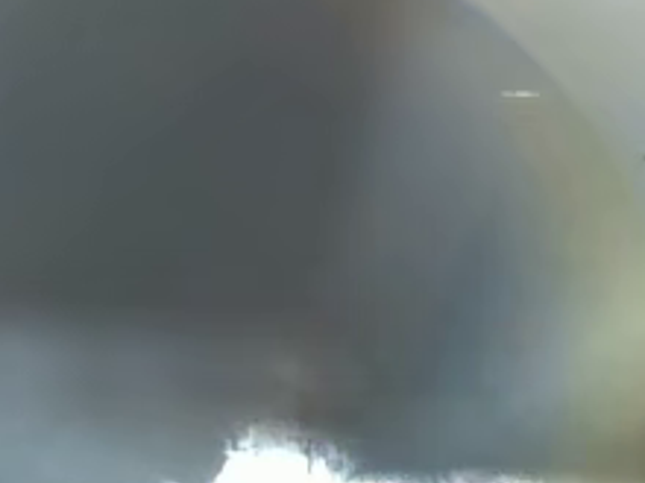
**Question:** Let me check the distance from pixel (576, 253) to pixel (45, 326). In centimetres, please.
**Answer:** About 4.7 cm.

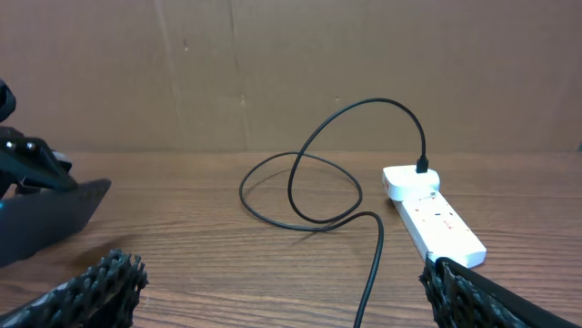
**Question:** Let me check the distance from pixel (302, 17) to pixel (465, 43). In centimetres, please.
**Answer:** About 28.6 cm.

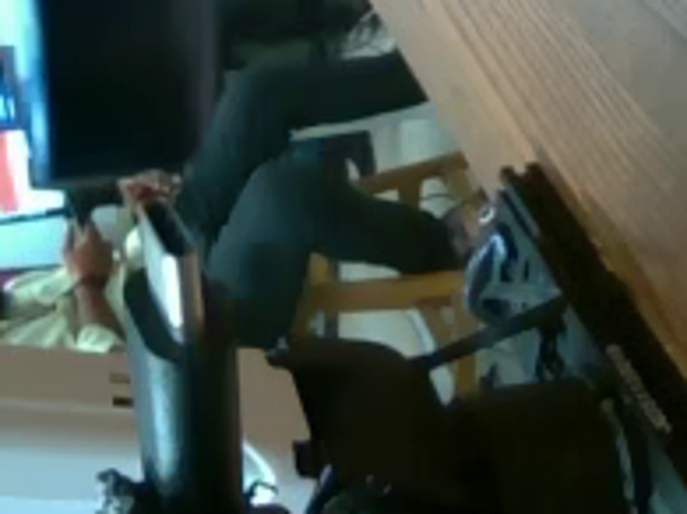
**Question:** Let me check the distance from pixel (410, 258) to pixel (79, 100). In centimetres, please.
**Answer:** About 211.3 cm.

